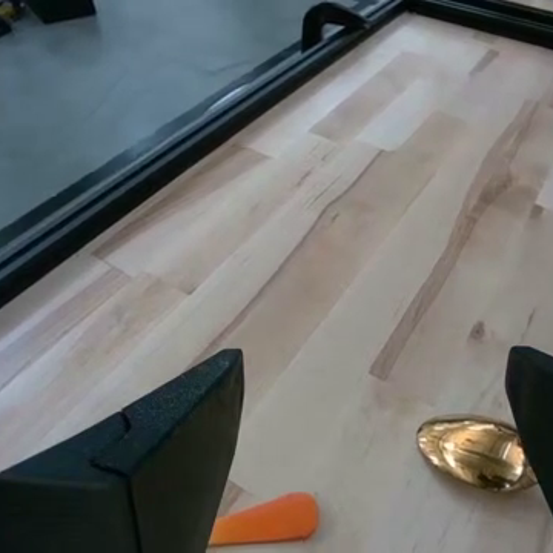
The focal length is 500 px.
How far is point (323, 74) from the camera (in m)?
0.561
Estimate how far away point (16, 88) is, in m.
2.328
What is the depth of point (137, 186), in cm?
39.9
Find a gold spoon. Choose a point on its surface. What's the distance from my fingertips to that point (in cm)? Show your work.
Where the fingertips would meet: pixel (377, 369), depth: about 11.0 cm
Gold spoon: pixel (469, 444), depth: about 27.1 cm
Ahead = object depth - fingertip depth = 27.1 - 11.0 = 16.1 cm
Right of the fingertips: about 6.5 cm
Down from the fingertips: about 7.0 cm
Total distance = sqrt(ahead^2 + right^2 + down^2) = sqrt(16.1^2 + 6.5^2 + 7.0^2) = 18.7 cm
